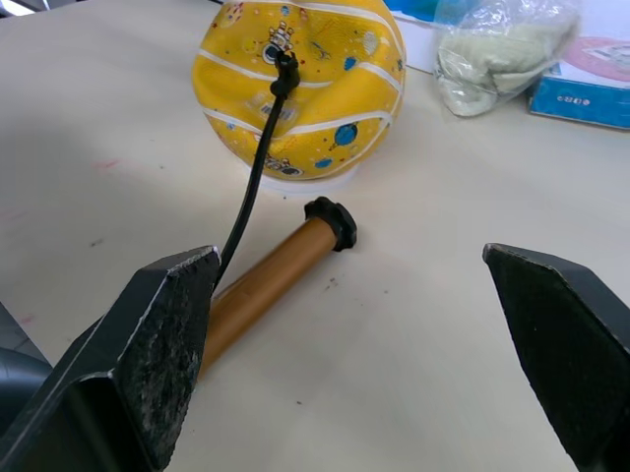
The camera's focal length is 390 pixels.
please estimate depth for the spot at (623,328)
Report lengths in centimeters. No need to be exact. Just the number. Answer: 6
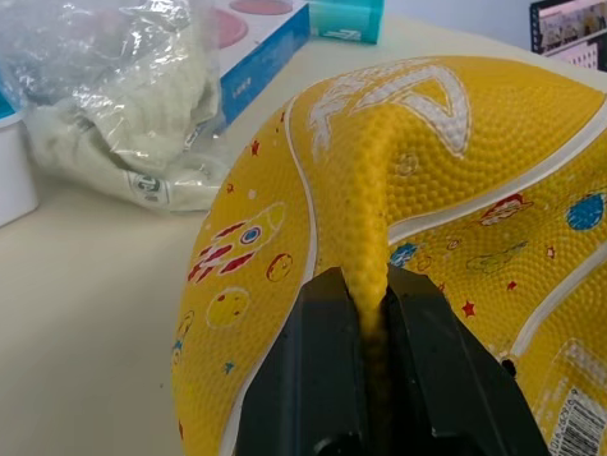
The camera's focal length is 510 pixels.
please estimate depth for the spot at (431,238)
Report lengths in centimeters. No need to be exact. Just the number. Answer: 12
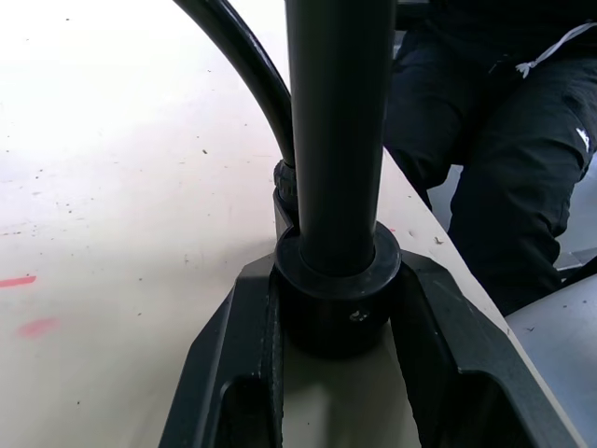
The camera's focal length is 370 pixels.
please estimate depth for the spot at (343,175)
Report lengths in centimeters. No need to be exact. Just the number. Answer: 6
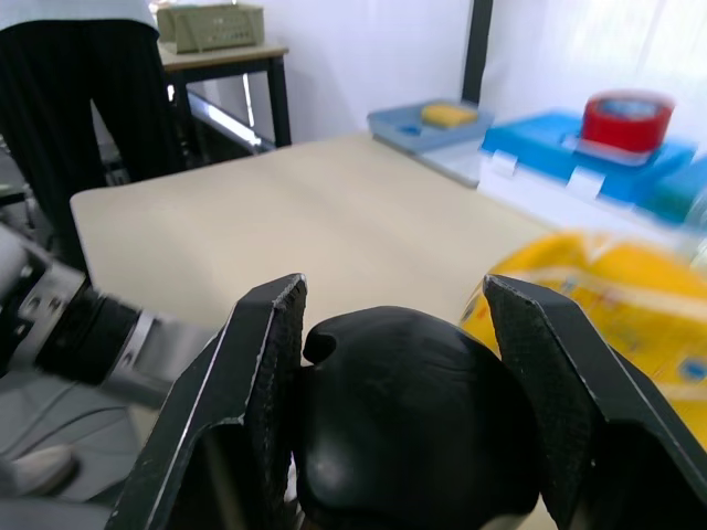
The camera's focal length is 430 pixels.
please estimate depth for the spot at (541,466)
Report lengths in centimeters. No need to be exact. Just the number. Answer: 7
